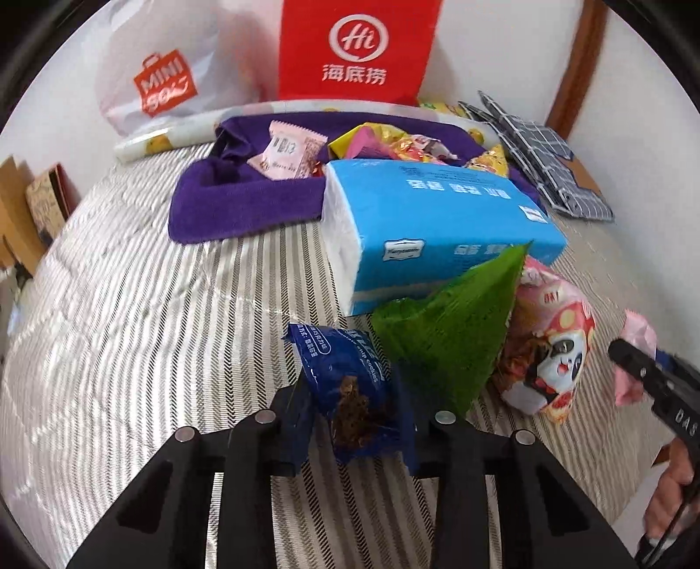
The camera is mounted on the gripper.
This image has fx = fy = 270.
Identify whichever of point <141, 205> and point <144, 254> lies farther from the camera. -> point <141, 205>
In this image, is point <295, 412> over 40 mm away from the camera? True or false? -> True
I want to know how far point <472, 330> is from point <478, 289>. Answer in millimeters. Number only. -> 16
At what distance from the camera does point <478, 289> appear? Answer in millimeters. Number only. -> 96
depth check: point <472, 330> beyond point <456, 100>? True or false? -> False
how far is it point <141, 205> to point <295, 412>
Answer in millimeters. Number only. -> 268
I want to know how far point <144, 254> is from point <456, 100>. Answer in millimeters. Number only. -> 623
